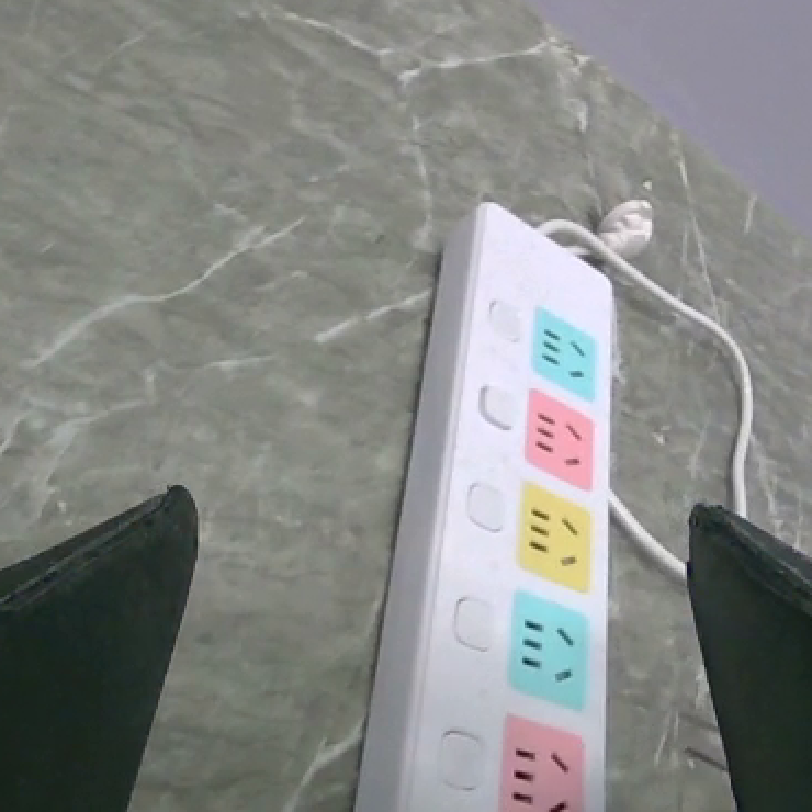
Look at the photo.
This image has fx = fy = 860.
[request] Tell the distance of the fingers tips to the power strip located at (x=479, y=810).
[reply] 136 millimeters.
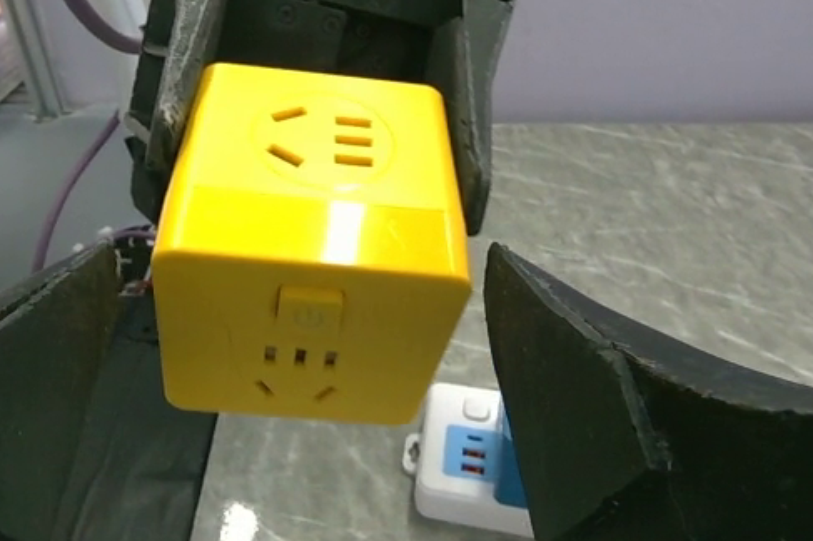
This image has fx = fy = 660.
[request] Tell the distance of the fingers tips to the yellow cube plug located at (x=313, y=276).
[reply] 33 millimeters.
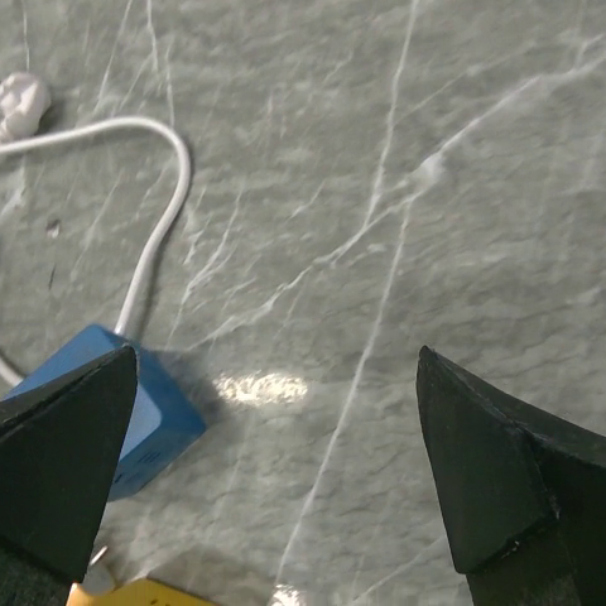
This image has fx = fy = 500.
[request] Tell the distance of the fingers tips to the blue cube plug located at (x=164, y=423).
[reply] 84 millimeters.
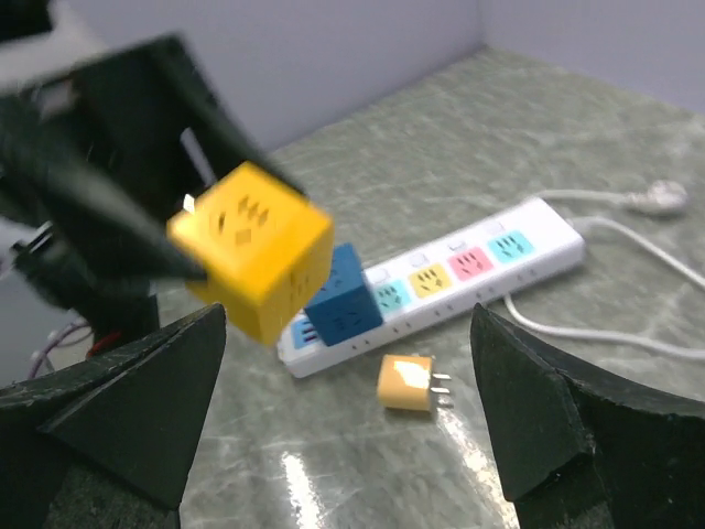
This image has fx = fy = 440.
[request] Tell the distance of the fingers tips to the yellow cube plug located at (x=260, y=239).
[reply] 70 millimeters.
